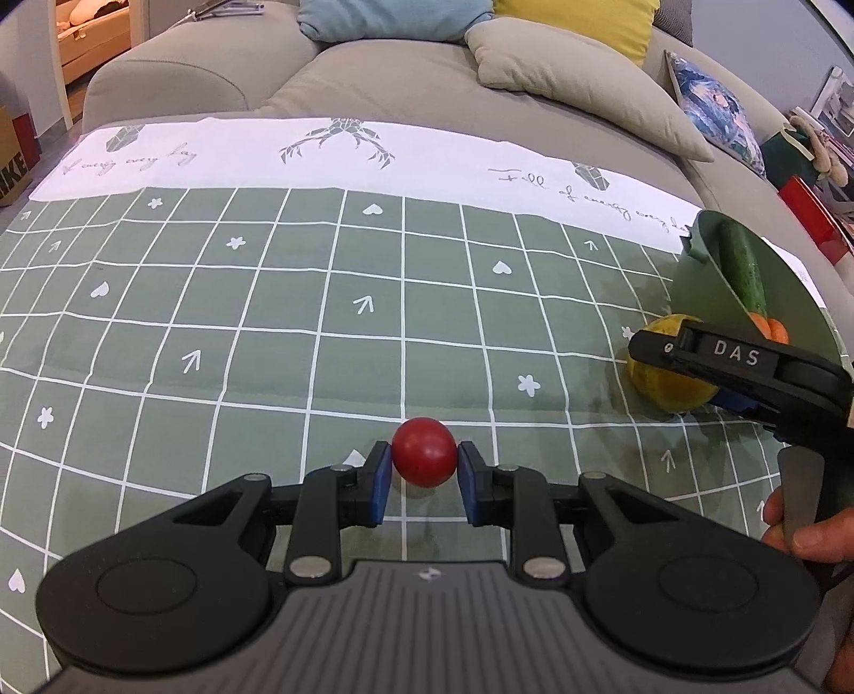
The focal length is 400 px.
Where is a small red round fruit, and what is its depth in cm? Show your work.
Location: (425, 451)
Opposite edges: (424, 417), (424, 488)
Size in the image = 488 - 417 = 71 px
Physical size ≈ 2.8 cm
Distance = focal length × physical size / size in the image = 400 × 2.8 / 71 = 15.8 cm
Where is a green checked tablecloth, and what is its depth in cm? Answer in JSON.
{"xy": [267, 342], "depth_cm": 21.2}
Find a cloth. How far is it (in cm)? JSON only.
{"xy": [321, 155], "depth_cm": 33.6}
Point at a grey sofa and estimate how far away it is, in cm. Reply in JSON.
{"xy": [374, 70], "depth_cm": 51.1}
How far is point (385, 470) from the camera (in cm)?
12.7
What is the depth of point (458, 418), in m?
0.21
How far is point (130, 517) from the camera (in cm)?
14.2
